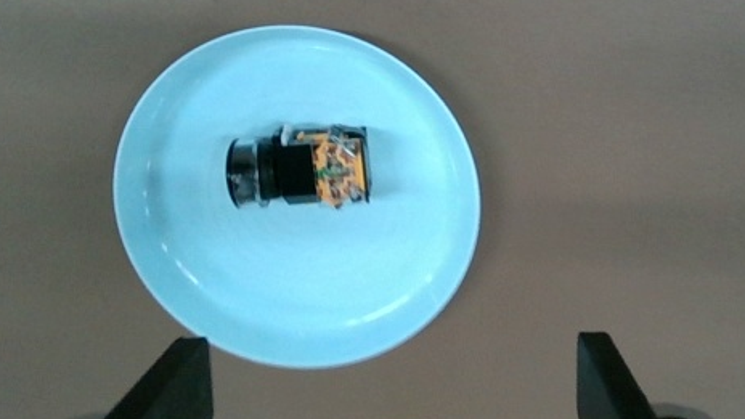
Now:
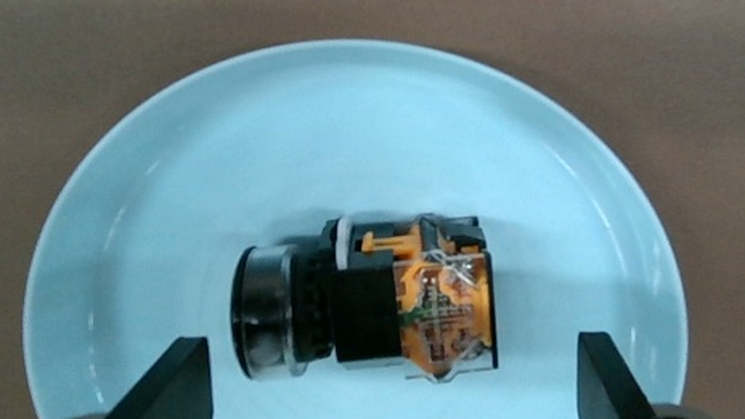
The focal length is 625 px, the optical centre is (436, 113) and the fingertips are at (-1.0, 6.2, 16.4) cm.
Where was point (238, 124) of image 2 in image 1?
[229, 72]
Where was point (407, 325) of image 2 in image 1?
[319, 177]
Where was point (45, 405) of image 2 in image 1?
[123, 221]
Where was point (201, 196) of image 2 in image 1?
[210, 113]
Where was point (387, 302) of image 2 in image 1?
[308, 164]
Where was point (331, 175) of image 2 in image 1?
[284, 102]
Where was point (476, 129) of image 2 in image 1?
[364, 76]
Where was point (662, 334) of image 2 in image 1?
[463, 189]
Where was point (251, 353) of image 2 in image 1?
[237, 192]
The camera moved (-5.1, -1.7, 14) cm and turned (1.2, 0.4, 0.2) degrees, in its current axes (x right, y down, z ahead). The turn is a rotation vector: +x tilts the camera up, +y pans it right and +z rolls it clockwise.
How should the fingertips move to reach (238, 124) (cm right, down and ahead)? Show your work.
Same point in image 1: (229, 72)
Lens distortion: small
Without the rotation = (229, 72) rotated by (-1.2, -0.4, -0.2) degrees = (224, 86)
Shift in y = 86 - 124 = -38 px
Pixels from centre = 86 - 113 = -27 px
Depth = (focal length · move down - pixels from centre · move ahead) / shift = (625 · (-1.7) - (-27) · 14) / (-38) = (-1062.5 - (-378)) / (-38) = -684.5 / (-38) = 18.0 cm
Right of the camera = (x - centre x) · depth / focal length = (238 - 436) · 18.0 / 625 = -5.7 cm
Down from the camera = (y - centre y) · depth / focal length = (124 - 113) · 18.0 / 625 = 0.3 cm
Offset = (right, down, depth) - fingertips = (-5.7, 0.3, 18.0) - (-1.0, 6.2, 16.4) = (-4.7, -5.9, 1.6) cm
Would closing now pinch that exact spot? no
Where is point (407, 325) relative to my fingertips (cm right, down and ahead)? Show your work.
Same point in image 1: (319, 177)
Lens distortion: small
Without the rotation = (319, 177) rotated by (-1.2, -0.4, -0.2) degrees = (314, 191)
Shift in y = 191 - 325 = -134 px
Pixels from centre = 191 - 113 = 78 px
Depth = (focal length · move down - pixels from centre · move ahead) / shift = (625 · (-1.7) - 78 · 14) / (-134) = (-1062.5 - 1092) / (-134) = -2154.5 / (-134) = 16.1 cm
Right of the camera = (x - centre x) · depth / focal length = (407 - 436) · 16.1 / 625 = -0.7 cm
Down from the camera = (y - centre y) · depth / focal length = (325 - 113) · 16.1 / 625 = 5.5 cm
Offset = (right, down, depth) - fingertips = (-0.7, 5.5, 16.1) - (-1.0, 6.2, 16.4) = (0.3, -0.7, -0.3) cm
Would closing now pinch that exact spot? yes
